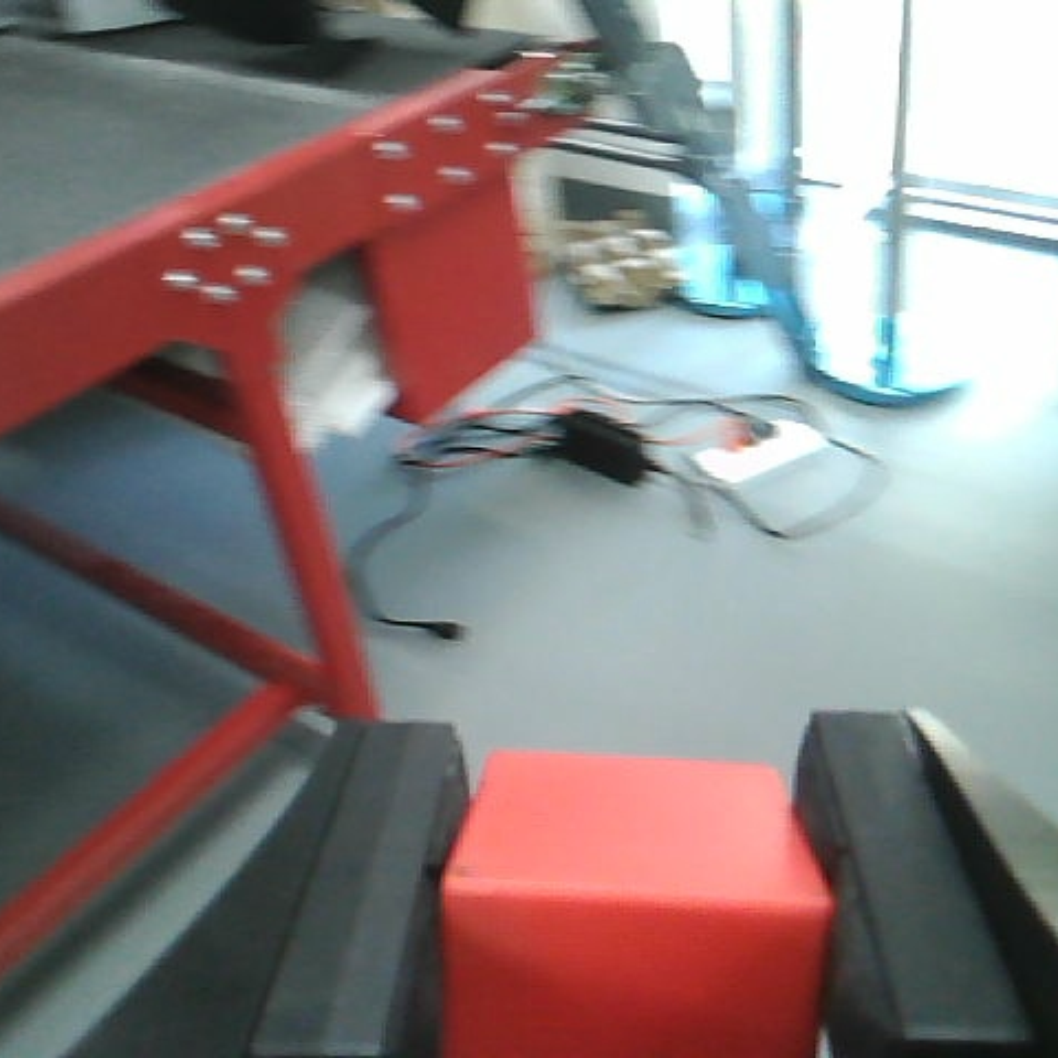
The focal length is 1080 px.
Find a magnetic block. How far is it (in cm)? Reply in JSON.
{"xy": [635, 893], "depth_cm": 9.0}
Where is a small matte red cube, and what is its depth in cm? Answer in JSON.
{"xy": [635, 937], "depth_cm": 9.0}
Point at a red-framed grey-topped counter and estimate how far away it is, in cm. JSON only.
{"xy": [179, 243], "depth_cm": 89.6}
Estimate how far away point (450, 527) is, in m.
1.763
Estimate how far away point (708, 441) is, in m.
1.925
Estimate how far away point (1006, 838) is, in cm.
8.5
